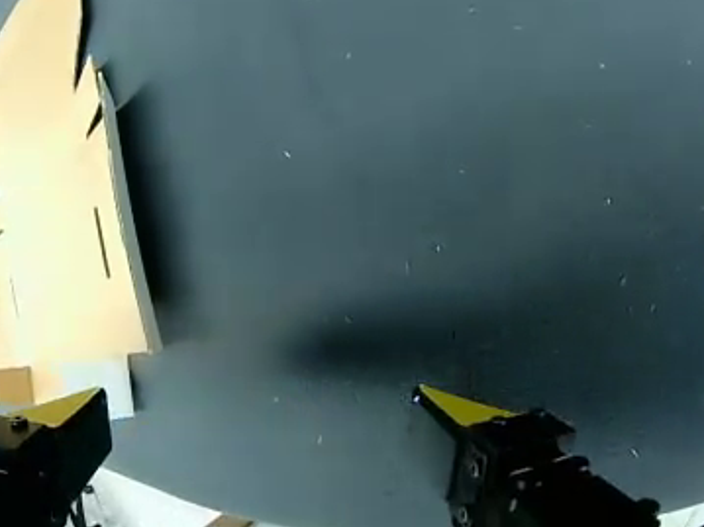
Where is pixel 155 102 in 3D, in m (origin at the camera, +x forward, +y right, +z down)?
(0.178, -0.095, -0.081)

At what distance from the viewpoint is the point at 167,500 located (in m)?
1.50

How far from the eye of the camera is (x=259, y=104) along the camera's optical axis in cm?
15.4

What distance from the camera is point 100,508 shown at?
1888mm

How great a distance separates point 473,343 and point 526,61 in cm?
9.2

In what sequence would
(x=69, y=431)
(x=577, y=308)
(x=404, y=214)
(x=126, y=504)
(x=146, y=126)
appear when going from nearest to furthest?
(x=69, y=431)
(x=577, y=308)
(x=404, y=214)
(x=146, y=126)
(x=126, y=504)

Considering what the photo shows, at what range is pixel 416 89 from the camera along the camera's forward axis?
0.13 meters

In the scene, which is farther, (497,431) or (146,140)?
(146,140)

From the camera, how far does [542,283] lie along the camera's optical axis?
0.12m

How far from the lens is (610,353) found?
11.2cm

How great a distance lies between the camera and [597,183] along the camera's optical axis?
0.356ft

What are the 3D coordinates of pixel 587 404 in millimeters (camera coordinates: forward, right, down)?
(116, 81, 46)

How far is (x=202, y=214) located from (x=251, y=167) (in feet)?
0.11

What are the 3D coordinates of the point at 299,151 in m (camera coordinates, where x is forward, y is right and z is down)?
(0.149, -0.019, -0.042)

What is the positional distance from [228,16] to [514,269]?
15.4 centimetres

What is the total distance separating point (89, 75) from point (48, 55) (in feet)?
0.29

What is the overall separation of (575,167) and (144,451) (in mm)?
272

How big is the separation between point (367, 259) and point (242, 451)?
0.12 meters

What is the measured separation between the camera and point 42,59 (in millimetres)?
232

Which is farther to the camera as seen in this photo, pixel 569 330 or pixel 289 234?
pixel 289 234

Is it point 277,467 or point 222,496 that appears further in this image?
point 222,496

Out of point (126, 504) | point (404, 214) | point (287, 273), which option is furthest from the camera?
point (126, 504)

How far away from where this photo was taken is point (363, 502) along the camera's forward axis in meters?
0.16
